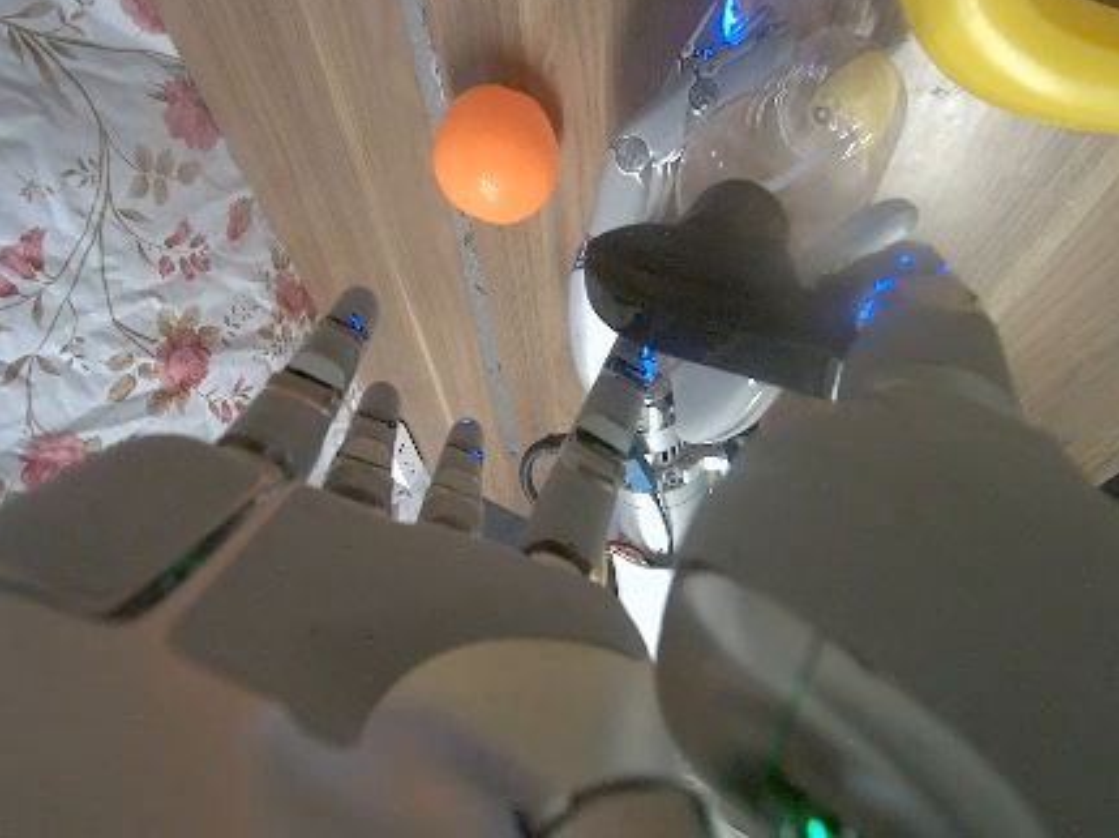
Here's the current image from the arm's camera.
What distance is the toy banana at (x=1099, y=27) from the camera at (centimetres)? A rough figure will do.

The toy banana at (x=1099, y=27) sits about 20 centimetres away.

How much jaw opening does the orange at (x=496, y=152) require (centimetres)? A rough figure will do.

Best guess: 7 centimetres.

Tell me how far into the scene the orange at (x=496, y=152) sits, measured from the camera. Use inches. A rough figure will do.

I'd say 13 inches.

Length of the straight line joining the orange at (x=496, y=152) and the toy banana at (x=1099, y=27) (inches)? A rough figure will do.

Just about 10 inches.

